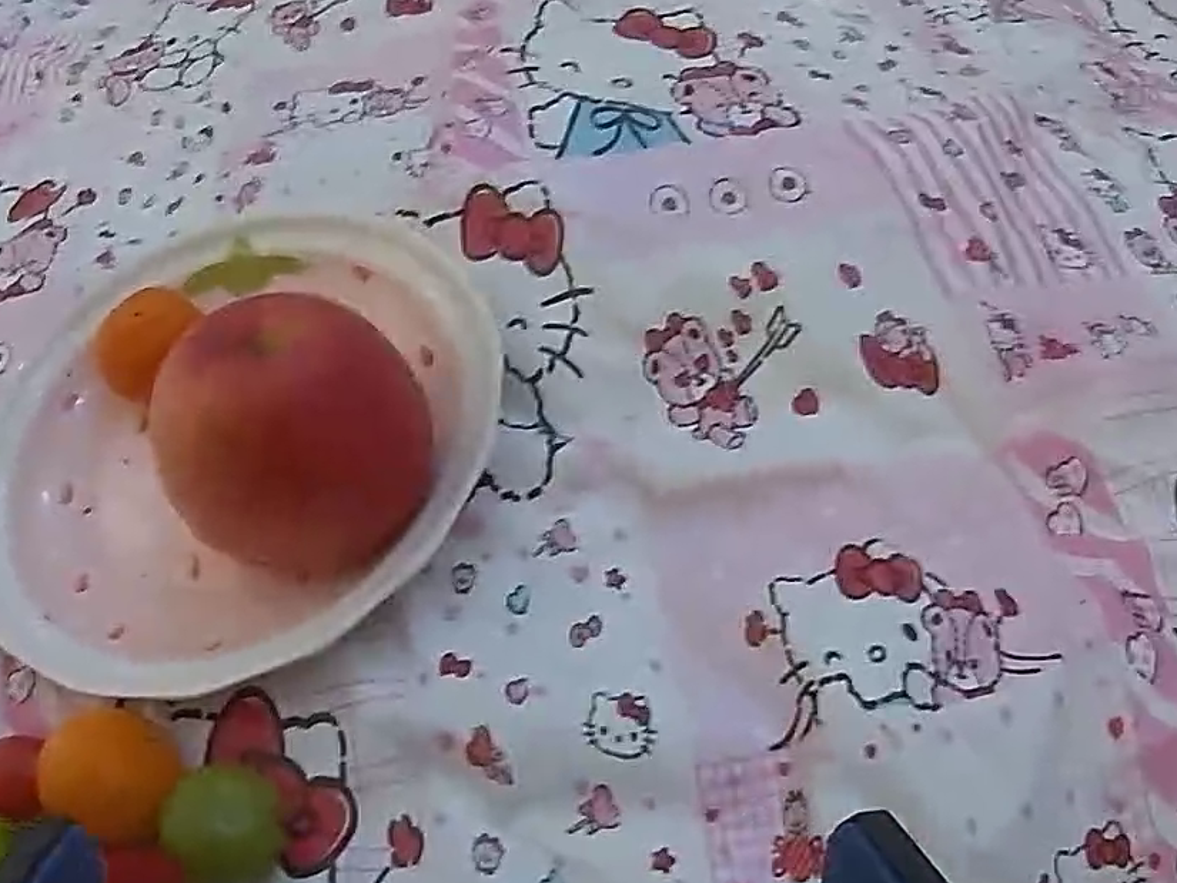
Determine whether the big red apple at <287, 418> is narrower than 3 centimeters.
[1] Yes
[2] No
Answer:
[2]
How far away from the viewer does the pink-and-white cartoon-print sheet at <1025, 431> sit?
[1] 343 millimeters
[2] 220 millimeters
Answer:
[2]
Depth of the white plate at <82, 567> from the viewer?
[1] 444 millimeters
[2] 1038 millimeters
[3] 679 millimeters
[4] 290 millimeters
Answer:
[4]
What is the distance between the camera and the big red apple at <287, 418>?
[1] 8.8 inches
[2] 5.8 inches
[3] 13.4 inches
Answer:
[1]
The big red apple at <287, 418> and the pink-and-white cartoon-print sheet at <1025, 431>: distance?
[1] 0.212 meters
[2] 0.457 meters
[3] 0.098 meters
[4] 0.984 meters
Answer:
[1]
